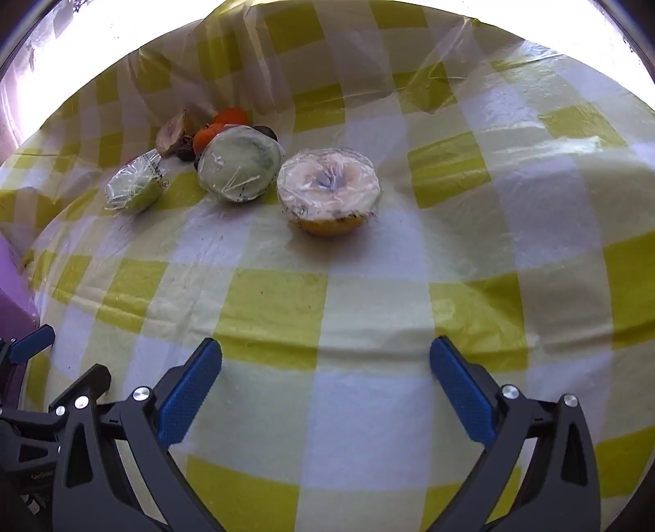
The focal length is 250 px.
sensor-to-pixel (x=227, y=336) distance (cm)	12.4
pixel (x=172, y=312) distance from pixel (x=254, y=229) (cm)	7.8
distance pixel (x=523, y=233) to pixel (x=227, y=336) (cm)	17.4
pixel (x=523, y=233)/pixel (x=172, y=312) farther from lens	pixel (x=172, y=312)
